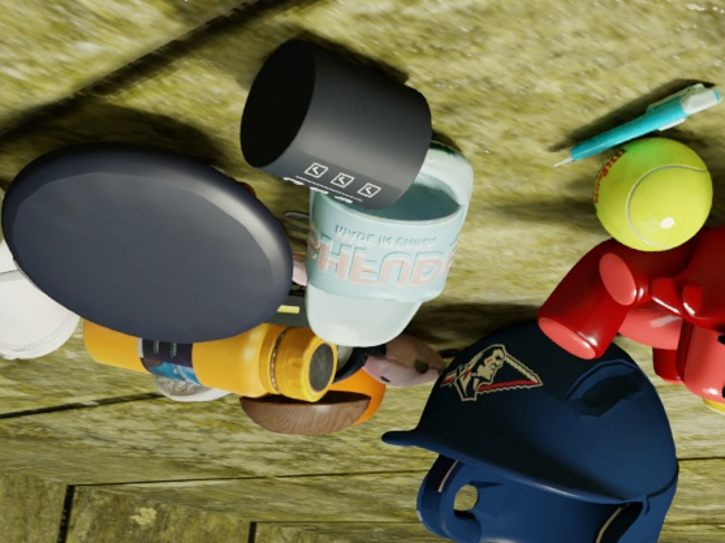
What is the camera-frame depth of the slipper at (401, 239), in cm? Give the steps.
Edge pixels: (457, 151), (319, 336)
Real size parallel to the image plane ≈ 15.4 cm
Size in pixels = √((457 − 319)² + (336 − 151)²) = 231 px
Focal length ≈ 1190 px
Distance from the camera = focal length × real size / size in pixels = 1190 × 15.4 / 231 = 79.3 cm
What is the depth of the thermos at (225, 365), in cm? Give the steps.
Edge pixels: (84, 346), (337, 362)
Real size parallel to the image plane ≈ 22.6 cm
Size in pixels = √((337 − 84)² + (362 − 346)²) = 254 px
Distance from the camera = focal length × real size / size in pixels = 1190 × 22.6 / 254 = 105.9 cm
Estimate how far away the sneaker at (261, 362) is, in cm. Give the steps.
Edge pixels: (137, 349), (360, 366)
Real size parallel to the image plane ≈ 21.6 cm
Size in pixels = √((360 − 137)² + (366 − 349)²) = 224 px
Distance from the camera = focal length × real size / size in pixels = 1190 × 21.6 / 224 = 114.8 cm
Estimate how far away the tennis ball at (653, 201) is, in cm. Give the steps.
Edge pixels: (594, 193), (713, 193)
Real size parallel to the image plane ≈ 6.8 cm
Size in pixels = 713 − 594 = 119 px
Distance from the camera = focal length × real size / size in pixels = 1190 × 6.8 / 119 = 68.0 cm
